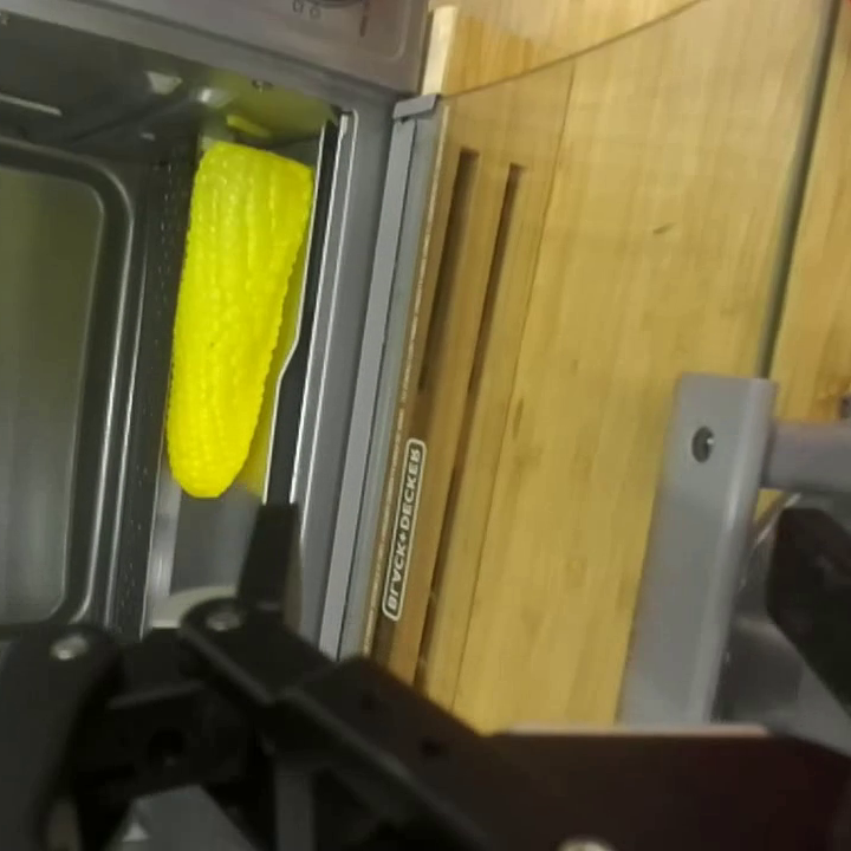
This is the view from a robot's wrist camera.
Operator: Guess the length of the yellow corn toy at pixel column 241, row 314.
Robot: 15.8 cm
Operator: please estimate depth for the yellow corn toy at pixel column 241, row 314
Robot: 36.4 cm
